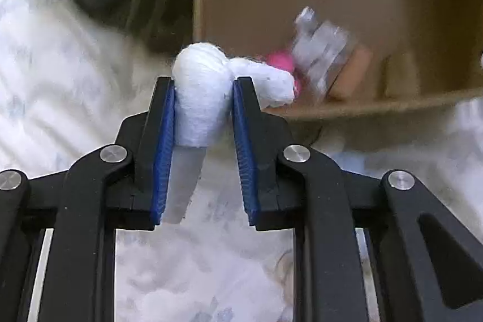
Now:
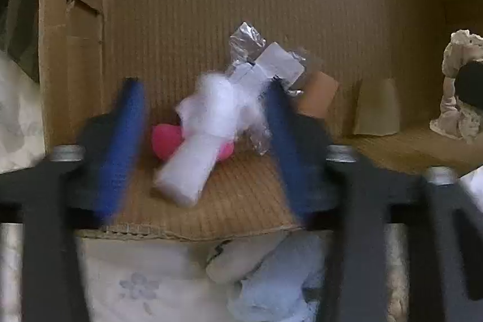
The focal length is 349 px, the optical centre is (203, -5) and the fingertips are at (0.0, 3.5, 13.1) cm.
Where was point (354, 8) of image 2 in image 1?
[383, 2]
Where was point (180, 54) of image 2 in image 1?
[260, 32]
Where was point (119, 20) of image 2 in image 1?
[217, 7]
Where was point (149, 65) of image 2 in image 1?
[237, 39]
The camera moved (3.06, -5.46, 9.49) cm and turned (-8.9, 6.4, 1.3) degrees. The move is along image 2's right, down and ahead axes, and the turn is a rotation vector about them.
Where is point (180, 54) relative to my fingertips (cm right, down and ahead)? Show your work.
In image 1: (260, 32)
Lens distortion: small
Without the rotation = (260, 32) rotated by (8.9, -6.4, -1.3) degrees = (221, -23)
Parallax in y = -23 - 54 = -77 px
Pixels from centre = -23 - (-5) = -18 px
Depth = (focal length * move down - pixels from centre * move ahead) / parallax = (349 * (-5.46) - (-18) * 9.49) / (-77) = (-1905.54 - (-170.82)) / (-77) = -1734.72 / (-77) = 22.5 cm
Right of the camera = (x - centre x) * depth / focal length = (180 - 203) * 22.5 / 349 = -1.5 cm
Down from the camera = (y - centre y) * depth / focal length = (54 - (-5)) * 22.5 / 349 = 3.8 cm
From the fingertips = (right, down, depth) - fingertips = (-1.5, 3.8, 22.5) - (0.0, 3.5, 13.1) = (-1.5, 0.3, 9.4) cm
Would the fingertips close on that exact spot? no
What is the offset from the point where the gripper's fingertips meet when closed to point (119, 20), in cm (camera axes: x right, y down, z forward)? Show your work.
In image 1: (217, 7)
Lens distortion: small
Without the rotation = (217, 7) rotated by (8.9, -6.4, -1.3) degrees = (178, -47)
Parallax in y = -47 - 20 = -67 px
Pixels from centre = -47 - (-5) = -42 px
Depth = (focal length * move down - pixels from centre * move ahead) / parallax = (349 * (-5.46) - (-42) * 9.49) / (-67) = (-1905.54 - (-398.58)) / (-67) = -1506.96 / (-67) = 22.5 cm
Right of the camera = (x - centre x) * depth / focal length = (119 - 203) * 22.5 / 349 = -5.4 cm
Down from the camera = (y - centre y) * depth / focal length = (20 - (-5)) * 22.5 / 349 = 1.6 cm
From the fingertips = (right, down, depth) - fingertips = (-5.4, 1.6, 22.5) - (0.0, 3.5, 13.1) = (-5.4, -1.9, 9.4) cm
Would the fingertips close on that exact spot? no
